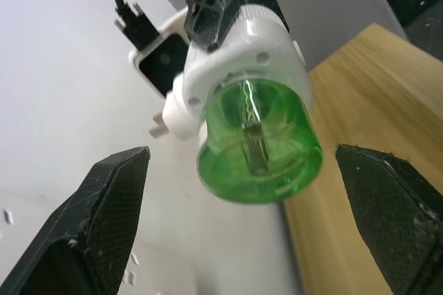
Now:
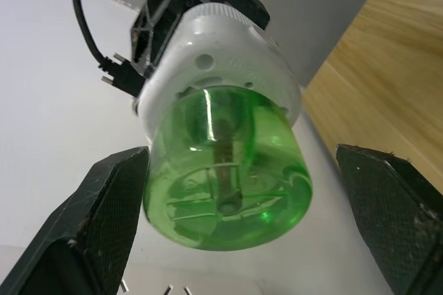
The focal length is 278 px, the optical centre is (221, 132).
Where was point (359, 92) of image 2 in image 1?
[315, 119]
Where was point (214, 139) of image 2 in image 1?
moved
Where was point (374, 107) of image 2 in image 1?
[323, 136]
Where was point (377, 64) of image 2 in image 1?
[337, 101]
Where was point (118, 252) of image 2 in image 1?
on the gripper
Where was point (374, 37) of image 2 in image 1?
[342, 78]
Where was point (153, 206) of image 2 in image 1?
moved
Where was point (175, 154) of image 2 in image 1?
moved
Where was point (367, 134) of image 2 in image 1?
hidden
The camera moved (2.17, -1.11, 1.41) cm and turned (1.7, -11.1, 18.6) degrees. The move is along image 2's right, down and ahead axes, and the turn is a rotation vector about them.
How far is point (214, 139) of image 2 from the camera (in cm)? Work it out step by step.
Match in image 1: it moved, so can't triangulate
Depth by eye: about 8.1 cm
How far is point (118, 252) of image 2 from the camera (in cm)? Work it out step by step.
Match in image 1: it moves with the camera, so can't triangulate
Depth by eye: about 7.1 cm
